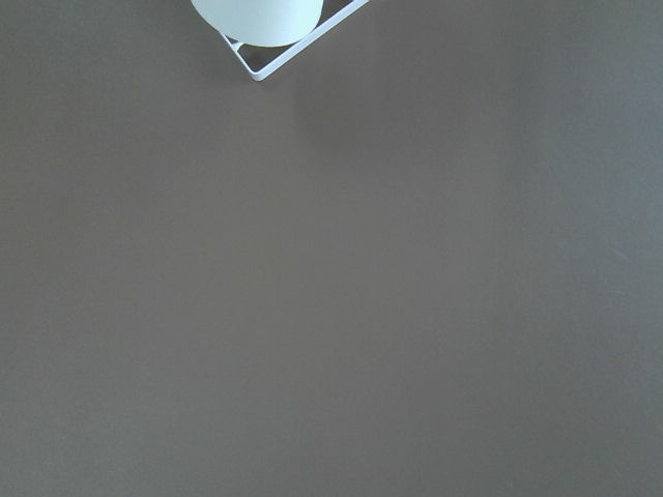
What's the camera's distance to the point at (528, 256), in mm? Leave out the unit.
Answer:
357
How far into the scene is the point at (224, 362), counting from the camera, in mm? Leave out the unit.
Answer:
354
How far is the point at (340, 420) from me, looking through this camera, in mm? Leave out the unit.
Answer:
355
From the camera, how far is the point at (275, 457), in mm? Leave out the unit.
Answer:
355
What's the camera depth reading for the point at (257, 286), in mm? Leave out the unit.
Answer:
355
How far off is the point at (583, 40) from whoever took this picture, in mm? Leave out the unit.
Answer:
360
